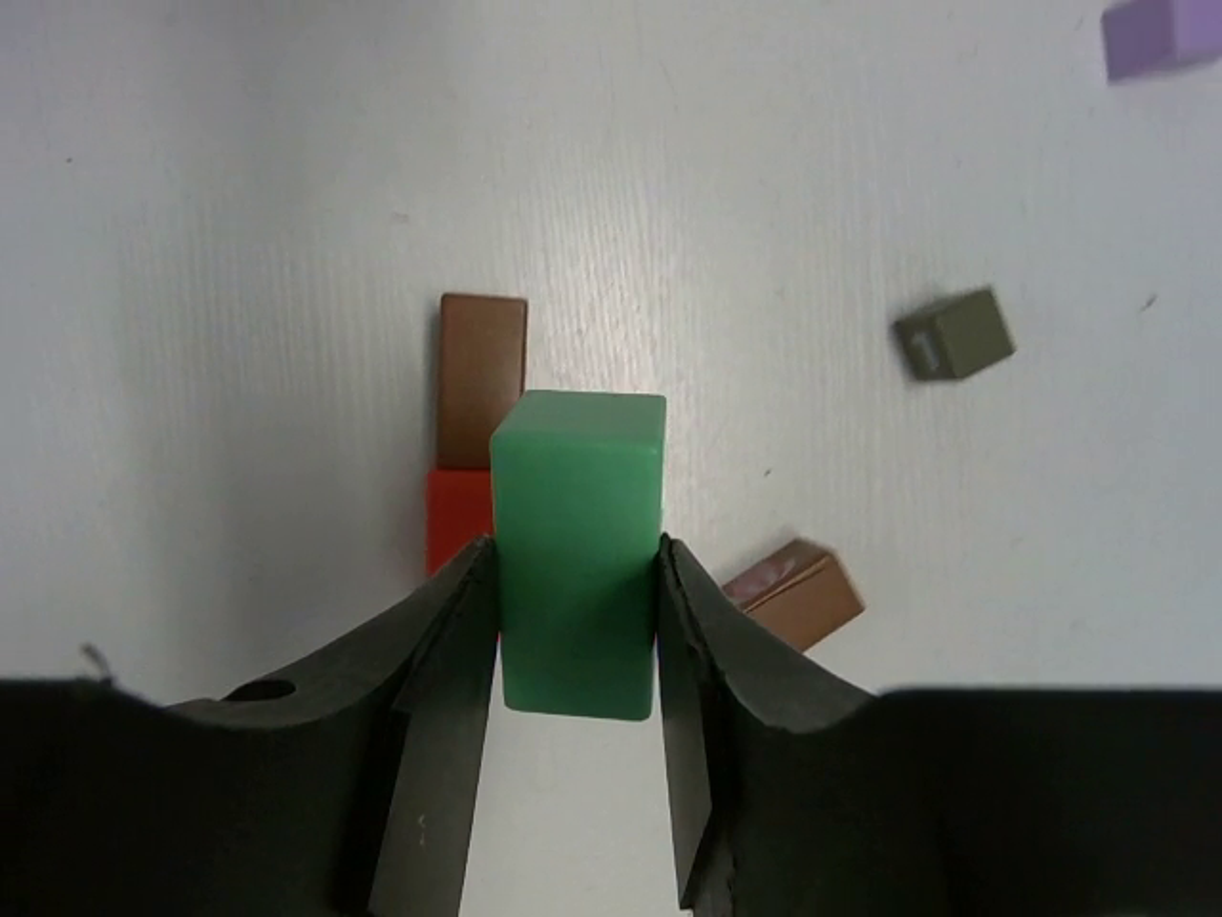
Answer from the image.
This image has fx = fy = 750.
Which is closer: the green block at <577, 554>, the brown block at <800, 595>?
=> The green block.
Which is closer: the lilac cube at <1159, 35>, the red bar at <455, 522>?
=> The red bar.
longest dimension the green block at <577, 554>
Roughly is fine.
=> 64 millimetres.
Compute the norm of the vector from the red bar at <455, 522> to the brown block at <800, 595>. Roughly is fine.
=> 133 millimetres.
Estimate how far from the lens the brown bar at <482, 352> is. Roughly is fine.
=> 257 millimetres.
